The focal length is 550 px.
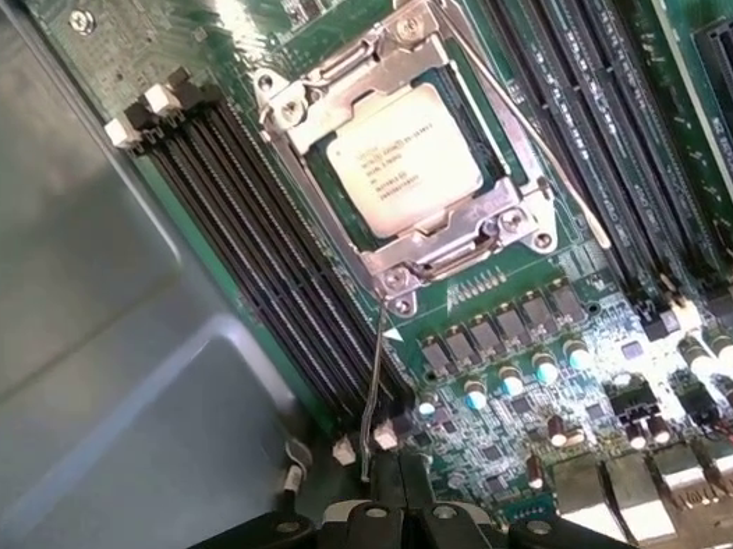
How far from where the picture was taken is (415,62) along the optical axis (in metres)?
0.17

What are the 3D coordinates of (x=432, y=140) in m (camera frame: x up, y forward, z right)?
(0.043, 0.180, 0.021)

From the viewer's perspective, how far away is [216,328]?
0.22 meters

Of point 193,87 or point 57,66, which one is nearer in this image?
point 193,87

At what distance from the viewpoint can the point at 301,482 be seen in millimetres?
216

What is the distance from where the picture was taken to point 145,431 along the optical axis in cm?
16.0

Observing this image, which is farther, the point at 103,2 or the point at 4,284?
the point at 103,2

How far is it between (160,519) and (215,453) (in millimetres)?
34

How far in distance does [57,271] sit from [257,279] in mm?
76

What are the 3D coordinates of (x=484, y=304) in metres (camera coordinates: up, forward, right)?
(-0.011, 0.205, 0.044)

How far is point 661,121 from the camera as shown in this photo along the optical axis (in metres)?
0.17

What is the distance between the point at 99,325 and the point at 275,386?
0.09 m

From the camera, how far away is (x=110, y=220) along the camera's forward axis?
191 mm

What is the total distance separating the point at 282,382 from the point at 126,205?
0.10 meters

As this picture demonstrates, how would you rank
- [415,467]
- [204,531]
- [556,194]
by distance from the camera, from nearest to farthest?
[415,467]
[204,531]
[556,194]

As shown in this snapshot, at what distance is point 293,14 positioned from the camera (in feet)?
0.60

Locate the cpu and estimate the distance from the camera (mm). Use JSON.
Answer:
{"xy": [403, 156], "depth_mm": 184}

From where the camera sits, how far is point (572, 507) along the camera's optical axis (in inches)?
7.88

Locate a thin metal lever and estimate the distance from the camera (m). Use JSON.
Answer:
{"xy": [375, 395], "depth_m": 0.223}
